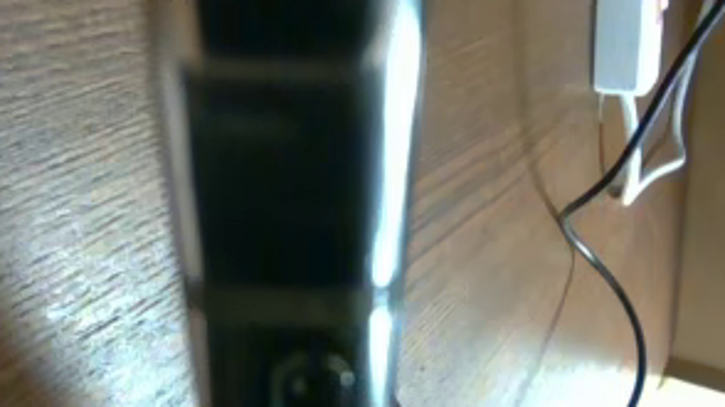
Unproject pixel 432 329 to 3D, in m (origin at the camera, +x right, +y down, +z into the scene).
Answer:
(0.025, 0.044, 0.291)

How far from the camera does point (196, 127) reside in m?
0.048

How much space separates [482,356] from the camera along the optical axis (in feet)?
1.126

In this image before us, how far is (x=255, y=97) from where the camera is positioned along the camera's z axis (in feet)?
0.155

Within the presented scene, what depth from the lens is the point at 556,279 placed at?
425 millimetres

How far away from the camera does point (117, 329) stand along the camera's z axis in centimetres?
15.6

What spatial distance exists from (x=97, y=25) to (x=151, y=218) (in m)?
0.040

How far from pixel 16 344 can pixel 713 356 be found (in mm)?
851

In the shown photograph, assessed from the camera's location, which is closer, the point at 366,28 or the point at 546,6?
the point at 366,28

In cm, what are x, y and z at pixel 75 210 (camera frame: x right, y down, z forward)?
(-5.2, 0.1, 14.2)

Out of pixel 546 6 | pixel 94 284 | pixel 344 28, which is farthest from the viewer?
pixel 546 6

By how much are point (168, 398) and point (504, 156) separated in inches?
7.78

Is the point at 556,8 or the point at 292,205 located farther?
the point at 556,8

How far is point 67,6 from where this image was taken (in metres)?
0.134

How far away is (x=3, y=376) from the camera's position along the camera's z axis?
135 millimetres

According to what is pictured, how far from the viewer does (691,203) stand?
0.809 m

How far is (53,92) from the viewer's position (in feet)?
0.440

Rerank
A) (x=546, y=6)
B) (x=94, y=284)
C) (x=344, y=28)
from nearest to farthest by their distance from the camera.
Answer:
(x=344, y=28) < (x=94, y=284) < (x=546, y=6)

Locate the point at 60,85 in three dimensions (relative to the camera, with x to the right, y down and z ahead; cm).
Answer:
(-5.2, -2.1, 13.5)

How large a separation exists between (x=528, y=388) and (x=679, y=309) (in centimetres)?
51.0

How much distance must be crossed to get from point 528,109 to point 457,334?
106 millimetres

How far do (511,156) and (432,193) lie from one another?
7.9cm

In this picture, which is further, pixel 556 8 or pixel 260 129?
pixel 556 8
